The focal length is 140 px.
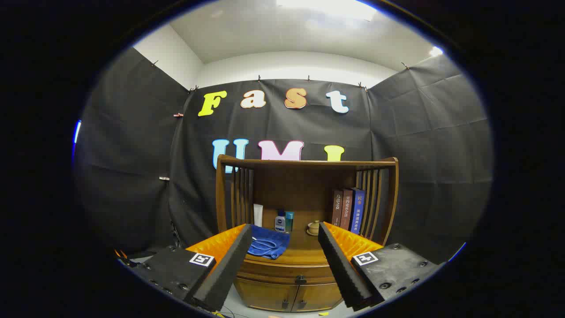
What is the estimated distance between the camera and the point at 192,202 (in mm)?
1033

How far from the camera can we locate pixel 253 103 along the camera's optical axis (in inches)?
47.87

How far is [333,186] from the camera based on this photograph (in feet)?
2.259

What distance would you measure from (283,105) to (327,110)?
0.403 metres

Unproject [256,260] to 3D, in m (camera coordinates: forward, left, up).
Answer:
(0.365, 0.096, -0.359)

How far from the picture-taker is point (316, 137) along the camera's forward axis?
44.09 inches

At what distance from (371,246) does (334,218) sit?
492mm

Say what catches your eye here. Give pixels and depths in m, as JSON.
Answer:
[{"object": "countertop", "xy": [304, 247], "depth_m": 0.478}, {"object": "closed drawer", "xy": [289, 270], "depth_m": 0.330}]

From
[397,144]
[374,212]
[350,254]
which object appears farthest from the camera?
[397,144]

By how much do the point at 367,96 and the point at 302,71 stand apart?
0.824 meters

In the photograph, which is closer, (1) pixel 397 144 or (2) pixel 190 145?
(1) pixel 397 144

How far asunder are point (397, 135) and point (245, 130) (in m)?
1.254

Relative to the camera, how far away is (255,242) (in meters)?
0.431

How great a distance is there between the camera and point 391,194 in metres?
0.348

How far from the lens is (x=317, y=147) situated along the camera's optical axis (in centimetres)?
109.8

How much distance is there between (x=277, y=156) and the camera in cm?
109.2

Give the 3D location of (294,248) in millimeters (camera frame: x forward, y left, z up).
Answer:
(471, -34, -370)

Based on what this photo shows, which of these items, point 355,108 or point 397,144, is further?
point 355,108
